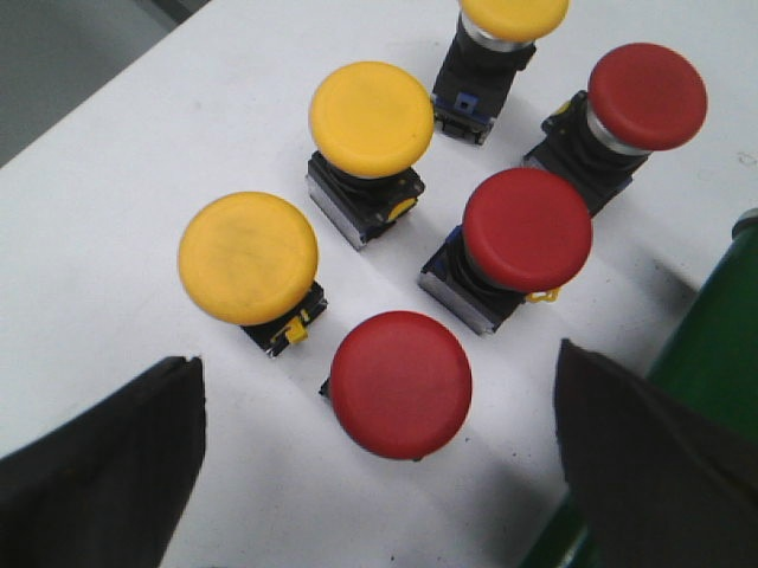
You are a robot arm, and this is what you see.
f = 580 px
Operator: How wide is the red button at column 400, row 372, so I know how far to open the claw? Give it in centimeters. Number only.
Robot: 3.8
